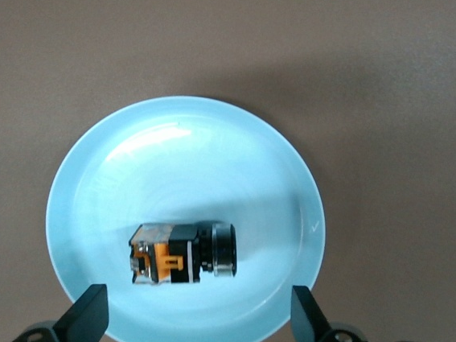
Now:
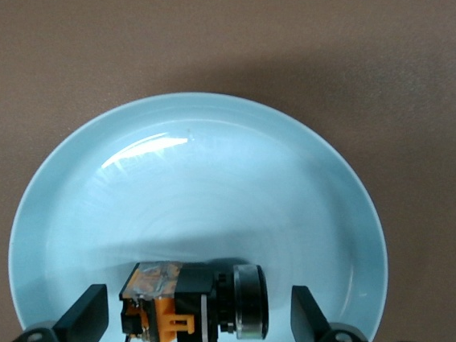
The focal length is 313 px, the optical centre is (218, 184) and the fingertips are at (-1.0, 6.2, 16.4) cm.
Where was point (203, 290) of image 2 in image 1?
[189, 238]
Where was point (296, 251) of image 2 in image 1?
[260, 214]
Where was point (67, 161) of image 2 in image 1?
[88, 147]
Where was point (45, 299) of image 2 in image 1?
[72, 254]
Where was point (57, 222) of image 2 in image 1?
[80, 194]
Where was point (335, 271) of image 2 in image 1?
[290, 229]
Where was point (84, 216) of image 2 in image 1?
[100, 189]
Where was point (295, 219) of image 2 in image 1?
[259, 191]
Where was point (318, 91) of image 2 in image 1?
[275, 94]
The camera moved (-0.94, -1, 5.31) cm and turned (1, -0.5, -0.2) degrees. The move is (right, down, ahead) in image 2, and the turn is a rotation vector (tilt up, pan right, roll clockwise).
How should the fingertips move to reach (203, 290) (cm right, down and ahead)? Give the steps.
Same point in image 1: (189, 238)
Lens distortion: small
Without the rotation = (189, 238) rotated by (-1, 0.5, 0.2) degrees = (191, 244)
Disparity in y = 244 - 290 = -46 px
Pixels from centre = 244 - 184 = 60 px
Depth = (focal length * move down - pixels from centre * move ahead) / disparity = (313 * (-1) - 60 * 5.31) / (-46) = (-313 - 318.6) / (-46) = -631.6 / (-46) = 13.7 cm
Right of the camera = (x - centre x) * depth / focal length = (203 - 218) * 13.7 / 313 = -0.7 cm
Down from the camera = (y - centre y) * depth / focal length = (290 - 184) * 13.7 / 313 = 4.6 cm
Offset = (right, down, depth) - fingertips = (-0.7, 4.6, 13.7) - (-1.0, 6.2, 16.4) = (0.3, -1.6, -2.7) cm
Would the fingertips close on that exact spot? maybe
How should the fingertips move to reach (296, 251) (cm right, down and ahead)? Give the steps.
Same point in image 1: (260, 214)
Lens distortion: small
Without the rotation = (260, 214) rotated by (-1, 0.5, 0.2) degrees = (263, 220)
Disparity in x = 263 - 296 = -33 px
Pixels from centre = 263 - 218 = 45 px
Depth = (focal length * move right - pixels from centre * move ahead) / disparity = (313 * (-0.94) - 45 * 5.31) / (-33) = (-294.22 - 238.95) / (-33) = -533.17 / (-33) = 16.2 cm
Right of the camera = (x - centre x) * depth / focal length = (296 - 218) * 16.2 / 313 = 4.0 cm
Down from the camera = (y - centre y) * depth / focal length = (251 - 184) * 16.2 / 313 = 3.5 cm
Offset = (right, down, depth) - fingertips = (4.0, 3.5, 16.2) - (-1.0, 6.2, 16.4) = (5.0, -2.7, -0.2) cm
Would the fingertips close on that exact spot? no
